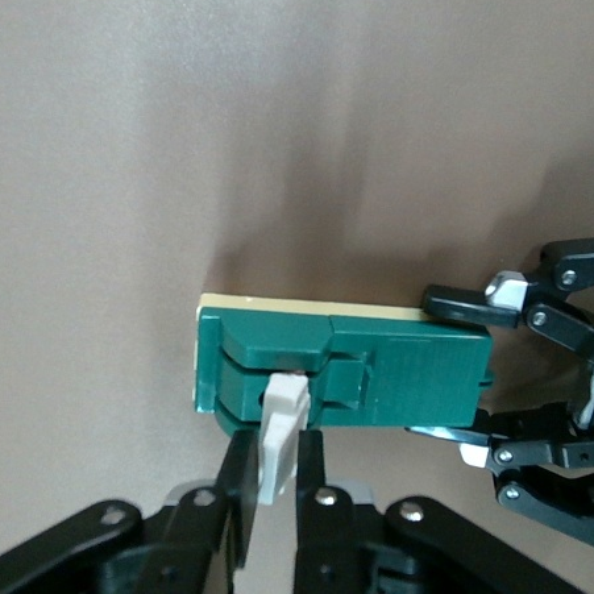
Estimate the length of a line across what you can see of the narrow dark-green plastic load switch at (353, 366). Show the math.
Real size ≈ 11.8 cm
Endpoints: (196, 361), (487, 372)
Size in the image = √((487 - 196)² + (372 - 361)²) = 291 px
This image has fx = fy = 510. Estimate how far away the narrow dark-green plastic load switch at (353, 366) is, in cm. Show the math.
Distance = focal length × real size / size in the image = 510 × 11.8 / 291 = 20.7 cm
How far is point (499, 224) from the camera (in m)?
0.225
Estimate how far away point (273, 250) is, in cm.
21.7
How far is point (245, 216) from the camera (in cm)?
21.1
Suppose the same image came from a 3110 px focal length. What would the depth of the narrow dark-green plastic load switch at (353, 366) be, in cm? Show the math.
Distance = focal length × real size / size in the image = 3110 × 11.8 / 291 = 126.1 cm
